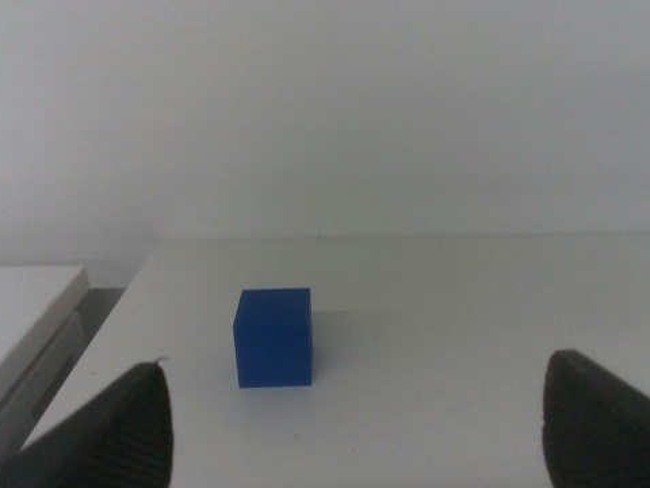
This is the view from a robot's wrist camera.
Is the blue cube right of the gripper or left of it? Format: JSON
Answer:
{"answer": "left"}
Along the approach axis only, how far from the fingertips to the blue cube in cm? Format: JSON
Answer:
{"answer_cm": 25.6}
